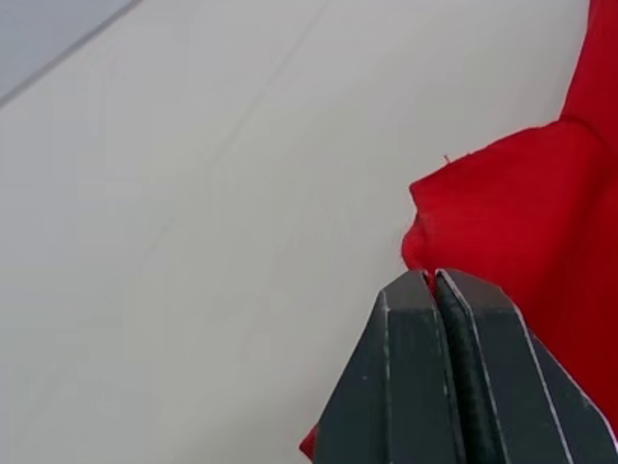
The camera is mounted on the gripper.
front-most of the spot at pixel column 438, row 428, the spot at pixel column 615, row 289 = the spot at pixel column 438, row 428
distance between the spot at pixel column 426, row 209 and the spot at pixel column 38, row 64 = 38.6 cm
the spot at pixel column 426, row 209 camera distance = 13.1 cm
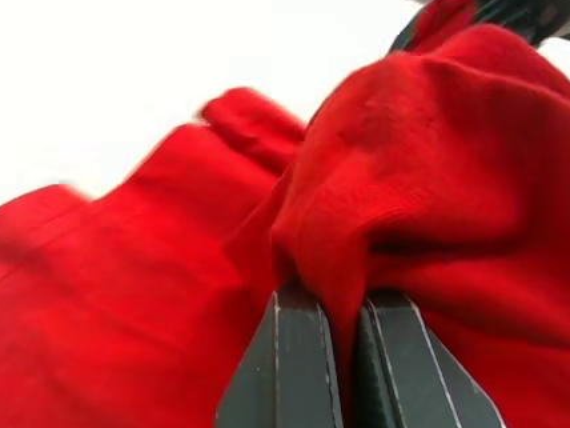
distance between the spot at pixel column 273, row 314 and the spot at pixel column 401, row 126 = 4.0 cm
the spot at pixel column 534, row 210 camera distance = 9.2 cm
